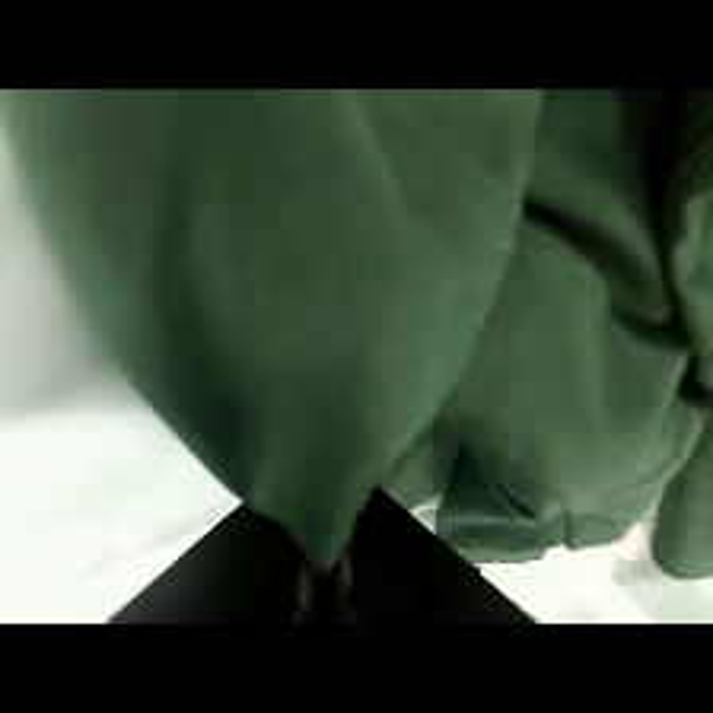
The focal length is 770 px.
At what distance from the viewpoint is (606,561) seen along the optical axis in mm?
296

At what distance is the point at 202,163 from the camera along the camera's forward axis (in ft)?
0.41

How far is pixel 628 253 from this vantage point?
0.509ft

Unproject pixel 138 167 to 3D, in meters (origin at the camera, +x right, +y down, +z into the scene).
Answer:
(-0.031, -0.033, 0.124)

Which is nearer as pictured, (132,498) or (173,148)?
(173,148)

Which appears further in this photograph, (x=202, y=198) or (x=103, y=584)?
(x=103, y=584)

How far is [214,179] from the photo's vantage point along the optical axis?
4.93 inches

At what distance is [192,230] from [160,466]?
0.06 metres

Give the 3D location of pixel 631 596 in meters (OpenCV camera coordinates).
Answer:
(0.127, 0.097, 0.325)

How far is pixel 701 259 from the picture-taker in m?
0.15

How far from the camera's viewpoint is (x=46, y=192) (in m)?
0.12

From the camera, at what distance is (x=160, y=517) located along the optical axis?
0.18 metres

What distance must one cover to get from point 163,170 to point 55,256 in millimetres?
25

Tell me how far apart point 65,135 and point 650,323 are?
0.401 feet

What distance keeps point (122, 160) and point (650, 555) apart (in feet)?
0.89

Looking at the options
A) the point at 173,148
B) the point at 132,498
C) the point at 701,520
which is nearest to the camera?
the point at 173,148

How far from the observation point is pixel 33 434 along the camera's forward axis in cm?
15.2

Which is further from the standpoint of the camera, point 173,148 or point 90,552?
point 90,552

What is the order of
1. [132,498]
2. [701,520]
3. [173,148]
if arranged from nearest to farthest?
[173,148], [132,498], [701,520]

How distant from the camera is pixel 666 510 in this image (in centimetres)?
27.1

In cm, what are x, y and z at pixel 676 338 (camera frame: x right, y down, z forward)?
(7.5, -0.7, 16.6)

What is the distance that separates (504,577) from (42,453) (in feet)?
0.56
